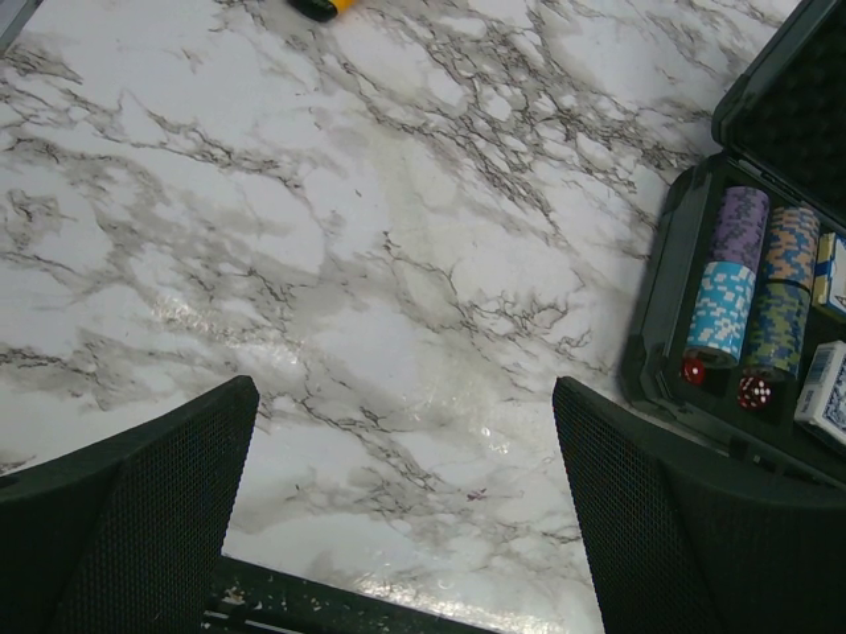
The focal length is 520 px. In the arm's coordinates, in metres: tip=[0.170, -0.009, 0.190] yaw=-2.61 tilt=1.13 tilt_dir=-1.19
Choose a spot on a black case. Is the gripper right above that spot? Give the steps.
Black case: pixel (780, 122)
Spot straight below the gripper: (323, 417)
Offset right in the image ≈ 0.341 m
Offset up in the image ≈ 0.235 m
Image right, in the arm's axes = (cos(yaw), sin(yaw)) = (cos(-2.61), sin(-2.61)) = (-0.862, -0.507)
Image up, in the arm's axes = (-sin(yaw), cos(yaw)) = (0.507, -0.862)
Move = offset right · image right + offset up · image up = 0.341 · (-0.862, -0.507) + 0.235 · (0.507, -0.862) = (-0.175, -0.375) m
New position = tip + move = (0.170, -0.009) + (-0.175, -0.375) = (-0.005, -0.384) m
Length of the move = √((-0.175)² + (-0.375)²) = 0.414 m
Lined up (within 0.02 m)? 0.414 ≥ 0.02, so no
